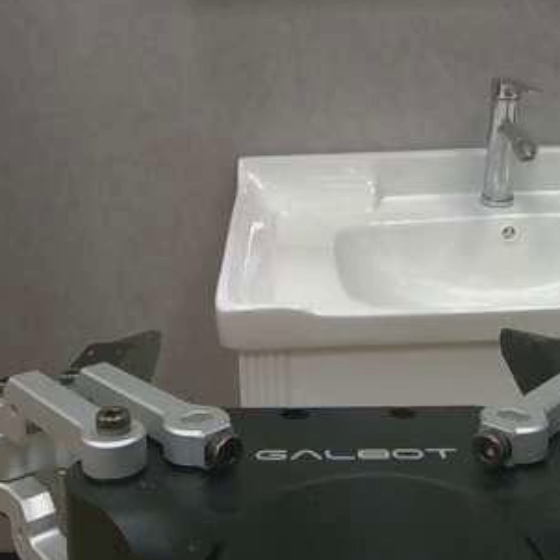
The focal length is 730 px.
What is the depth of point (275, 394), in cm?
75.5
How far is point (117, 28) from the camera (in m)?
1.100
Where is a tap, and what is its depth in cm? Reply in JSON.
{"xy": [507, 138], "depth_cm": 106.2}
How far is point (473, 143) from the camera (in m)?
1.164
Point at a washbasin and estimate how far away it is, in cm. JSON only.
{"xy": [351, 249], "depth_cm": 103.6}
